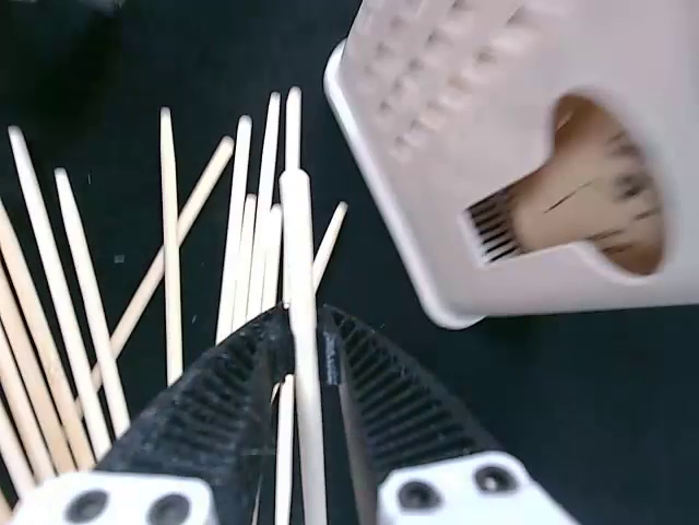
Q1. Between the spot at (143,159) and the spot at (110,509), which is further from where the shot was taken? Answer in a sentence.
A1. Of the spot at (110,509) and the spot at (143,159), the more remote from the camera is the spot at (143,159).

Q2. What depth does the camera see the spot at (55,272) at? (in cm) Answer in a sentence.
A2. Measured from the camera, the spot at (55,272) is 19.1 centimetres away.

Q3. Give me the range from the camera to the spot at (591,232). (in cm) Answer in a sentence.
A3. The camera is separated from the spot at (591,232) by 14.4 centimetres.

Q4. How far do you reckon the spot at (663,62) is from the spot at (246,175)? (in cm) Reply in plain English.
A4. Straight-line distance, the spot at (663,62) to the spot at (246,175): 15.8 centimetres.

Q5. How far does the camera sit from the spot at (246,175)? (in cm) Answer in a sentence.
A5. The distance from the camera to the spot at (246,175) is 21.4 centimetres.

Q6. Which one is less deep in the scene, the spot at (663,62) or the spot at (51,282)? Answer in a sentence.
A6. Of the two, the spot at (663,62) and the spot at (51,282), the one nearest the camera is the spot at (663,62).

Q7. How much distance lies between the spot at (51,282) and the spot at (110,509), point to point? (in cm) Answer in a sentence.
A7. The distance of the spot at (51,282) from the spot at (110,509) is about 14.7 centimetres.

